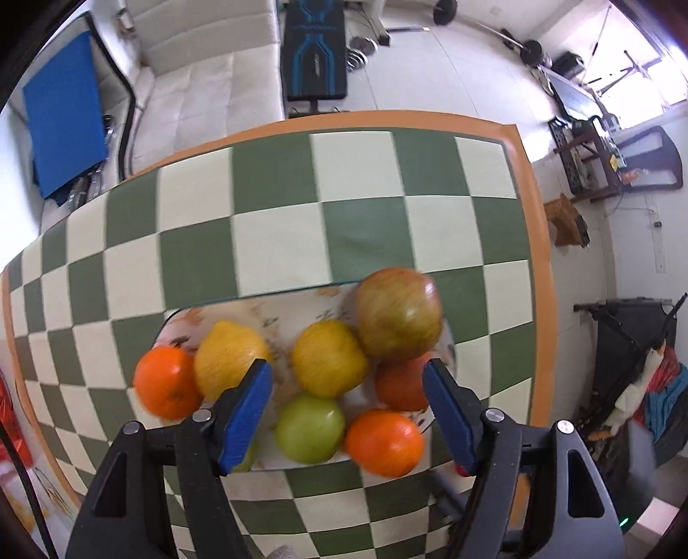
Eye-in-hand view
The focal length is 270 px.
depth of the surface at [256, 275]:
219 millimeters
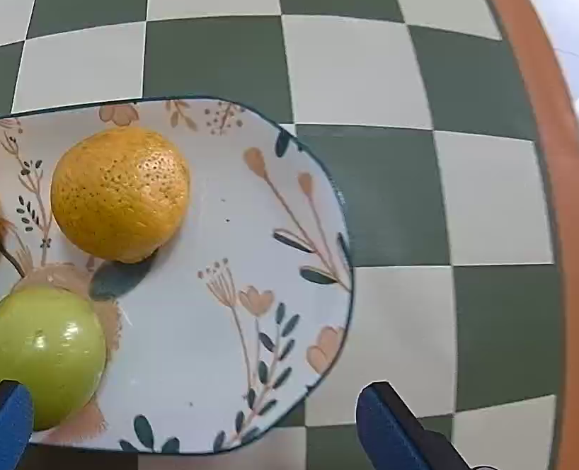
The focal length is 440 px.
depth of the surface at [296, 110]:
227 millimeters
